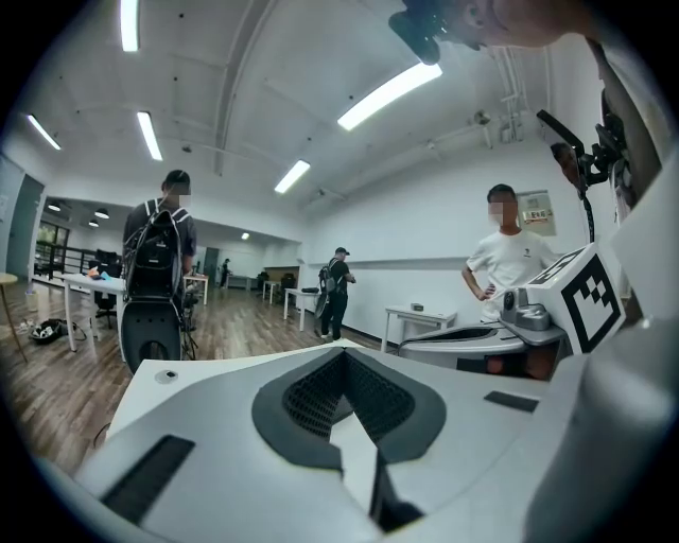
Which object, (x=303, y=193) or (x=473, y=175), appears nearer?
(x=473, y=175)

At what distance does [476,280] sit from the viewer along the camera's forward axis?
1.701m

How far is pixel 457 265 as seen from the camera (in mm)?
1903

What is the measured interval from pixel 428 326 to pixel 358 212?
254.1 centimetres

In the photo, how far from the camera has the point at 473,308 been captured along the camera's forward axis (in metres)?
1.696

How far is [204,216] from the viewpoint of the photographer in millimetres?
3036

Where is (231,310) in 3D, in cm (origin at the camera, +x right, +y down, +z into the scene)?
(-276.6, 102.2, 349.6)

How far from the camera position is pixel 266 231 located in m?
4.056

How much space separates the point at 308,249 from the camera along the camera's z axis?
4740 millimetres

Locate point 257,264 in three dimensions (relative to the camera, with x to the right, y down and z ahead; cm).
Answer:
(-323.8, -18.5, 569.1)

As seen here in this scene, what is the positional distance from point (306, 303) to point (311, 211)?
2785 millimetres

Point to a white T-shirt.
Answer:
(509, 260)

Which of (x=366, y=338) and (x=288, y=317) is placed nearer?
(x=366, y=338)

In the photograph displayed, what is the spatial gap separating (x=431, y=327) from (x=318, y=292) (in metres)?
2.160

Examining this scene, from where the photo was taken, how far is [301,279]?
4852 millimetres

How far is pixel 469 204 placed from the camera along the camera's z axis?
1.735 m

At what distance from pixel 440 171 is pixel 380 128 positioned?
3.684 feet

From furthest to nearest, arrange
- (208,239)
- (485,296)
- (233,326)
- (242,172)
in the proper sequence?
(208,239) > (242,172) > (233,326) > (485,296)
